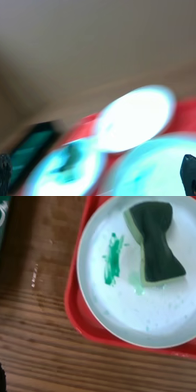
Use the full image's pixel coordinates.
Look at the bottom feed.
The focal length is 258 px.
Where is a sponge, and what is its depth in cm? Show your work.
Position in the image: (156, 240)
Edges: (145, 201), (167, 280)
Span in the image = sqrt((167 - 145)^2 + (280 - 201)^2) = 82 px
Actual span ≈ 8.7 cm
Depth = focal length * actual span / span in the image = 258 * 8.7 / 82 = 27.4 cm
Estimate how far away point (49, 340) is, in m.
0.278
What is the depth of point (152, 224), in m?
0.277
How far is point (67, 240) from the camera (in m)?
0.289
